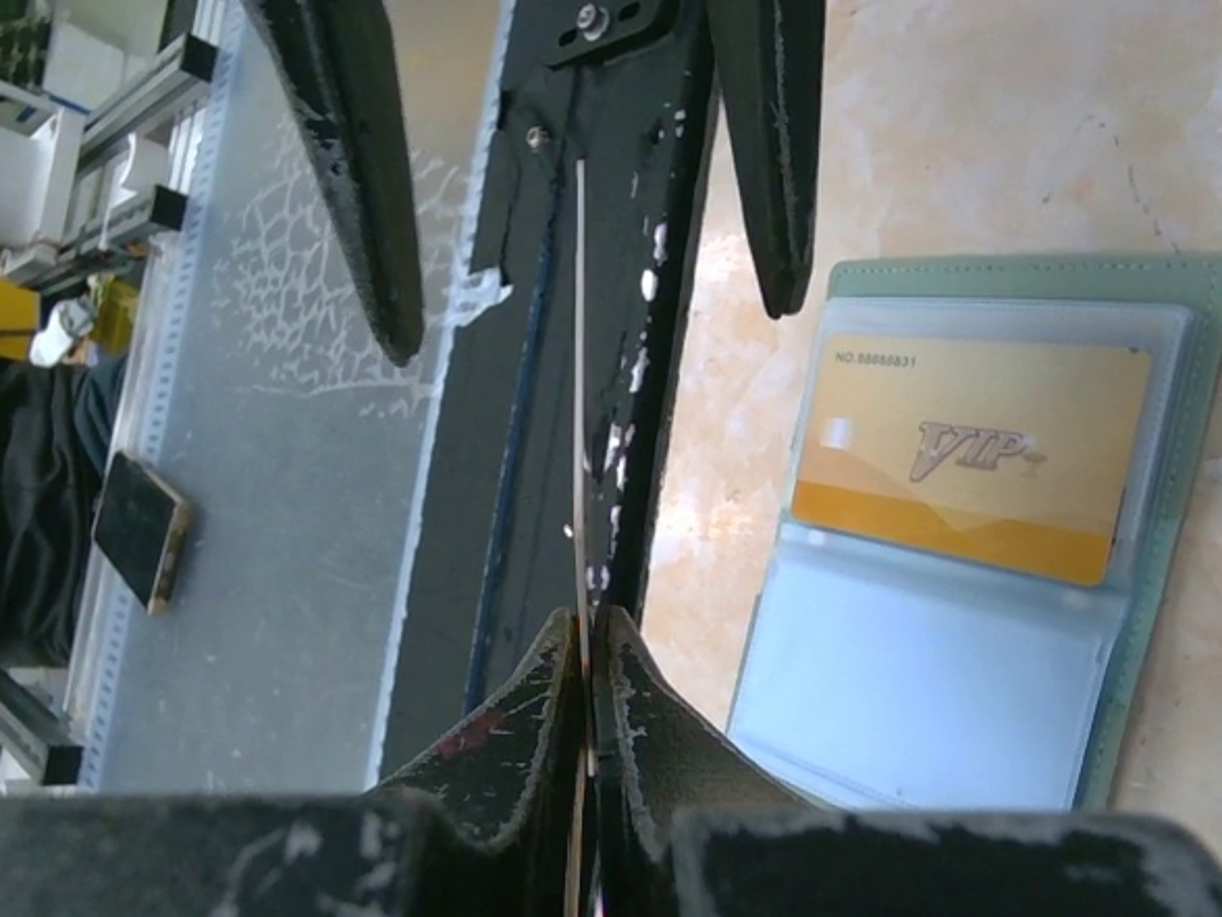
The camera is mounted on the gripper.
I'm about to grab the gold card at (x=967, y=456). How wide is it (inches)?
About 2.1 in.
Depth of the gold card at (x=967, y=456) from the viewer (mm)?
About 223 mm.
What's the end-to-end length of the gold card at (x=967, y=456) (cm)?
About 8.4 cm.
